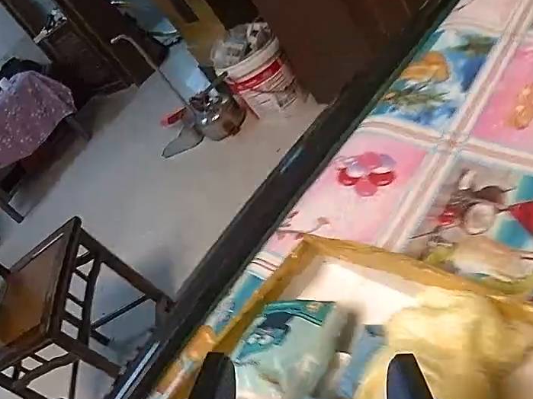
[request] distance from camera to the white bucket at <262, 80>, in metres? Tell me briefly.
[reply] Looking through the camera, the white bucket at <262, 80> is about 1.8 metres away.
[request] I'd like the distance from the camera to the patterned cloth at <20, 118>. (in metres) Tell me briefly.
[reply] Measured from the camera, the patterned cloth at <20, 118> is 2.9 metres away.
[request] Does the white bucket at <262, 80> measure wider than 0.16 metres across? Return a boolean.
[reply] true
